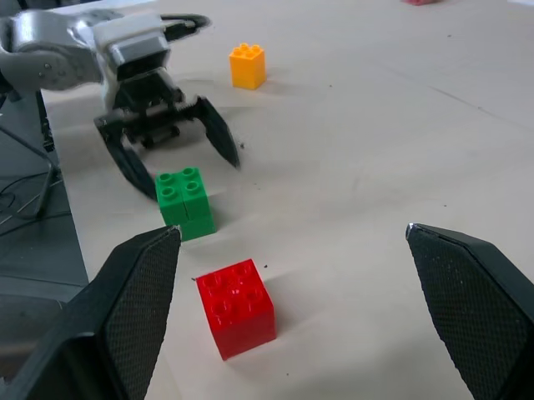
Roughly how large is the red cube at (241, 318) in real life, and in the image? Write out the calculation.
Actual size ≈ 4.2 cm
Opposite edges: (224, 269), (252, 347)
Size in the image = sqrt((252 - 224)^2 + (347 - 269)^2) = 83 px
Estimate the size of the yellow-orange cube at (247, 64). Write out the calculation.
Actual size ≈ 5.0 cm
Opposite edges: (246, 43), (249, 88)
Size in the image = sqrt((249 - 246)^2 + (88 - 43)^2) = 45 px
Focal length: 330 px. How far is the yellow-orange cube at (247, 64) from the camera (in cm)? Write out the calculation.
Depth = focal length * actual size / size in the image = 330 * 5.0 / 45 = 36.7 cm
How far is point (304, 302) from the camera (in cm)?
18.5
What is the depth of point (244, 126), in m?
0.319
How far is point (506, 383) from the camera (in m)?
0.062
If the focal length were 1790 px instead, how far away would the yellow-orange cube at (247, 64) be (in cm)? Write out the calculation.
Depth = focal length * actual size / size in the image = 1790 * 5.0 / 45 = 198.9 cm
